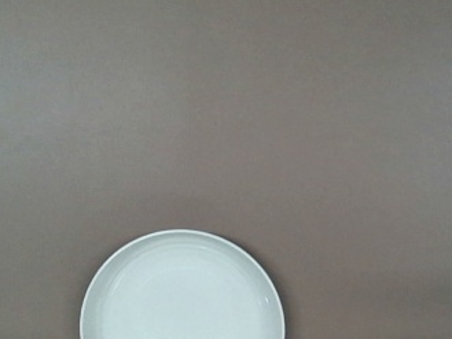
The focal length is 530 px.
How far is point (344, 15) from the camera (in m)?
0.50
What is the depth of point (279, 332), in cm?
51.4
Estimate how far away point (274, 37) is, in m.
0.50
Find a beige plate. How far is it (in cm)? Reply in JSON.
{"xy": [183, 330], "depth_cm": 53.3}
